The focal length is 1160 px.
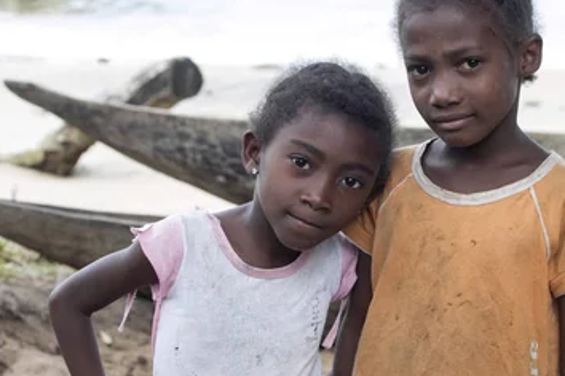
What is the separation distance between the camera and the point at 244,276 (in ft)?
6.48

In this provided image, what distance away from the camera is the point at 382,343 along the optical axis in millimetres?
1996

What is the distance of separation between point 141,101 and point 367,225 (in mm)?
4803

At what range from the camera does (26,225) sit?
15.0ft

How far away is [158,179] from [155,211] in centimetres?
93

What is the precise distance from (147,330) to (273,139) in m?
3.04

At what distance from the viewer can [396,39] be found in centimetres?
205

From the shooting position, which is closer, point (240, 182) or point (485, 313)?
point (485, 313)

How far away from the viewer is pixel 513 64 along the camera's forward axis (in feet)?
6.23

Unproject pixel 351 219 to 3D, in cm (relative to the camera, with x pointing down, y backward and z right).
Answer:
(5, -200, 12)

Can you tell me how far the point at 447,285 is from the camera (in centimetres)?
192

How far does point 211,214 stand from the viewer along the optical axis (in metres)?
2.02

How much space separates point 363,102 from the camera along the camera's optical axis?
6.36 feet

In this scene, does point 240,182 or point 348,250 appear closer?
point 348,250

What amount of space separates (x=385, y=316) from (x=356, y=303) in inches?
5.0

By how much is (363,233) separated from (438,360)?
28 centimetres

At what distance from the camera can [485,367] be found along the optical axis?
191 cm

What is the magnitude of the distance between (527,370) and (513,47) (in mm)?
535

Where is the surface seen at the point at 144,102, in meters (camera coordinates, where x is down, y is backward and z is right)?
(-0.49, -6.78, -0.80)

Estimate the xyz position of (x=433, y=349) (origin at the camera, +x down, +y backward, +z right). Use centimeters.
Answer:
(27, -194, 25)

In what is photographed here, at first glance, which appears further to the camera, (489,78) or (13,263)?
(13,263)
